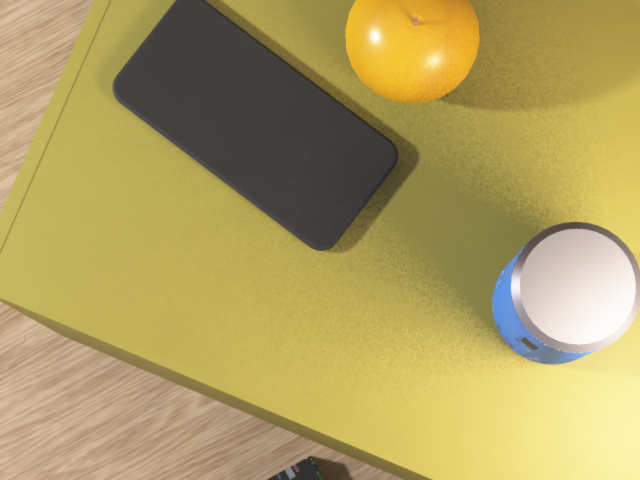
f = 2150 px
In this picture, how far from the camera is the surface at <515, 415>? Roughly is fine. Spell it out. One hundred nineteen centimetres
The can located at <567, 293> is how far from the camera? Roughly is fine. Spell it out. One hundred seven centimetres
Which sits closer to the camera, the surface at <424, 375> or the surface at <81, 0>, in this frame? The surface at <424, 375>
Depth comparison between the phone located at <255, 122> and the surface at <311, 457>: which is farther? The surface at <311, 457>
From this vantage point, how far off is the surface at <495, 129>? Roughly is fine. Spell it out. One hundred twenty-one centimetres
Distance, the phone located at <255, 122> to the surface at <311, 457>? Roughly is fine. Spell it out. Forty-three centimetres
